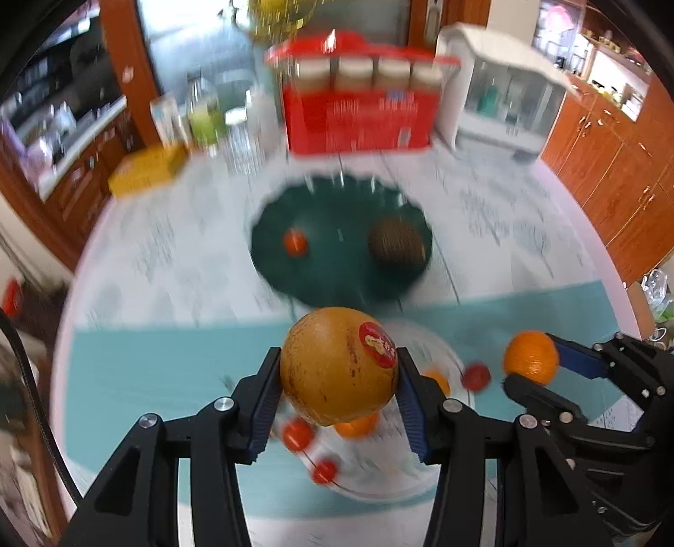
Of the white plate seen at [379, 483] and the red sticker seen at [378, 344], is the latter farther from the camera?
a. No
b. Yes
a. No
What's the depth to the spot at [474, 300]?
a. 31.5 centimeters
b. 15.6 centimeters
a. 31.5 centimeters
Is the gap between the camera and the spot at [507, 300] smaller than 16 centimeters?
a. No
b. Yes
a. No
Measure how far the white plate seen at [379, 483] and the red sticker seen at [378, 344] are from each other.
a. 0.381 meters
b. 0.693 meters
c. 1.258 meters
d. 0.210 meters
d. 0.210 meters
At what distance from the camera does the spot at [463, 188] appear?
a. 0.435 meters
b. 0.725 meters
a. 0.435 meters
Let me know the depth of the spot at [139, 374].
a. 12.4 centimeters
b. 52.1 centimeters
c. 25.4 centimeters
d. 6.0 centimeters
c. 25.4 centimeters
